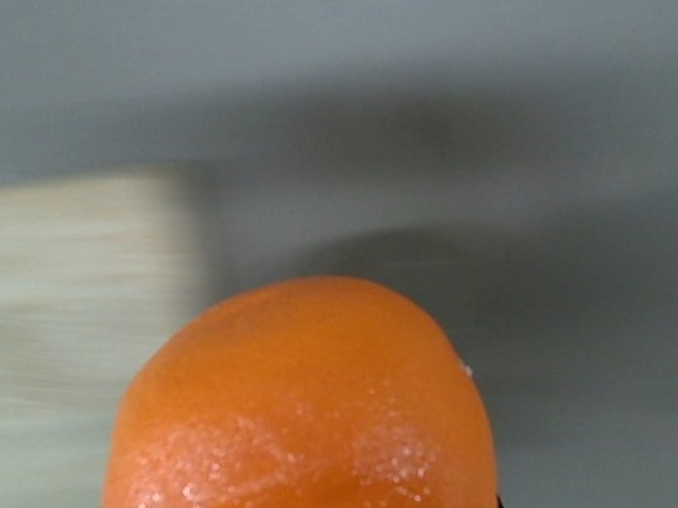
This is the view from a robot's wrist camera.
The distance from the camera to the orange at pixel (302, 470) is 105 mm.
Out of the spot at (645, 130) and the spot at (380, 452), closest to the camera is the spot at (380, 452).
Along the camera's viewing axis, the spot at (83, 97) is 200 mm out.
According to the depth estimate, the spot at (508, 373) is 220 mm from the camera.
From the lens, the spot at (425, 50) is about 190 mm away.
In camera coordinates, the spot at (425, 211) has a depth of 205 mm.
